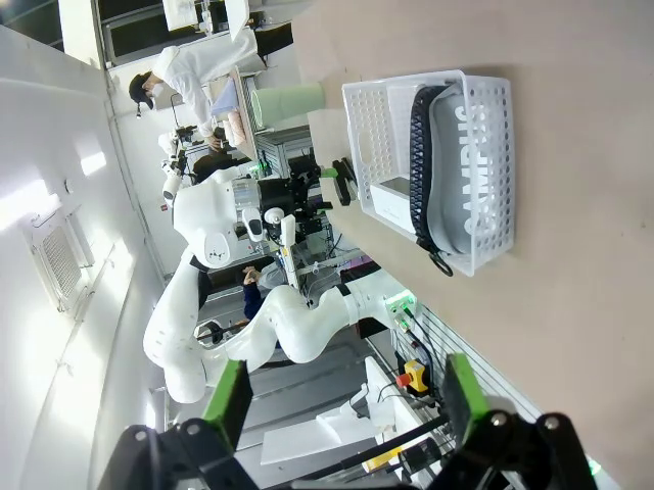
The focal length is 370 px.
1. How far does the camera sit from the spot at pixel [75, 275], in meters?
~2.598 meters
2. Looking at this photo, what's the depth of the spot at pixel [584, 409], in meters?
~0.330 meters
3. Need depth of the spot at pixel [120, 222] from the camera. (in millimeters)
~4298 millimeters
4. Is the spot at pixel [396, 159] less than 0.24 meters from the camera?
no
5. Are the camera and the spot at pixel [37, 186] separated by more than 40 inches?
yes
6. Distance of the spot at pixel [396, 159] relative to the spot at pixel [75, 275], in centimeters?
~302.5 centimeters
